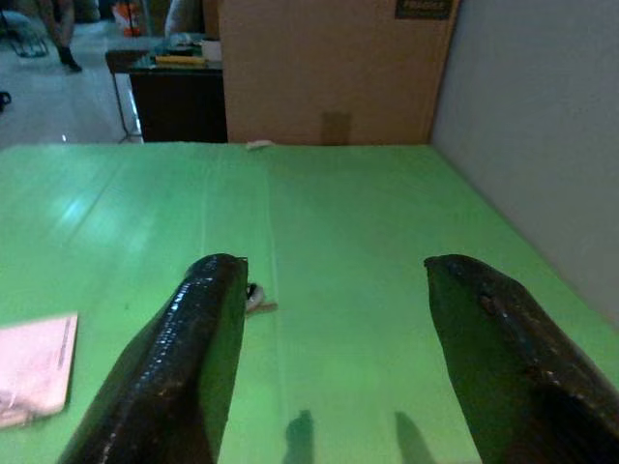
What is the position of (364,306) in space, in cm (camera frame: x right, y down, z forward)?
(4.3, 6.1, 31.0)

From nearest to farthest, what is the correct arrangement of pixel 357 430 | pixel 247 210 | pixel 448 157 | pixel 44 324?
1. pixel 357 430
2. pixel 44 324
3. pixel 247 210
4. pixel 448 157

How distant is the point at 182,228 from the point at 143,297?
0.104 m

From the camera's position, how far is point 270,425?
0.737ft

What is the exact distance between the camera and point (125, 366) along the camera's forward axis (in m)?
0.060

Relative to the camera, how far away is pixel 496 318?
0.070 m

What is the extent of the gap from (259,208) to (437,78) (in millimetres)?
384

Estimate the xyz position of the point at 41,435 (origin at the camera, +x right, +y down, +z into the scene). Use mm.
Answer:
(-147, 111, 213)

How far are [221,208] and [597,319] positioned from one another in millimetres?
365

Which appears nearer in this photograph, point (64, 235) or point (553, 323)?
point (553, 323)

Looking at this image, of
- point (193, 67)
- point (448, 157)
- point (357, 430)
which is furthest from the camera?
point (193, 67)

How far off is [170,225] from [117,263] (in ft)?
0.233

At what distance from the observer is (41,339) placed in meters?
0.262

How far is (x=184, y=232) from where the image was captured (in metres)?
0.391

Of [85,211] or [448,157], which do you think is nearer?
[85,211]

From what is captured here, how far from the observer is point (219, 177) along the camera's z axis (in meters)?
0.499

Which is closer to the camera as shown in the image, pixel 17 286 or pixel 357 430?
pixel 357 430

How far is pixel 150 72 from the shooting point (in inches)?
34.39

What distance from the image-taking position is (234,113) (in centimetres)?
59.4

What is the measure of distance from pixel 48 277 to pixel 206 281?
0.315 m

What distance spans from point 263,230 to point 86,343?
18.7 cm

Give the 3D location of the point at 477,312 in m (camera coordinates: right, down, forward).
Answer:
(0.032, 0.016, 0.075)

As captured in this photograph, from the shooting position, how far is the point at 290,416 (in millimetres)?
231
